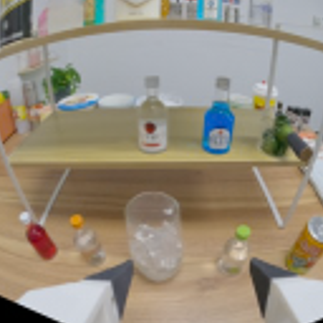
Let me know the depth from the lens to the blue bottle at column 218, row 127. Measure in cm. approx. 26.5 centimetres
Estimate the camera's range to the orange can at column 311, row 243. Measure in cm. approx. 23.5 centimetres
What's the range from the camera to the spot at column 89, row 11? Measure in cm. approx. 27.6 centimetres
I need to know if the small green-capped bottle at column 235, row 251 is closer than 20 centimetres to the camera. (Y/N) N
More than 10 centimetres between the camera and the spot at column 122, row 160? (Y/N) Y
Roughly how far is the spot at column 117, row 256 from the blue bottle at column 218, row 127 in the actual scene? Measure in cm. approx. 25.6 centimetres
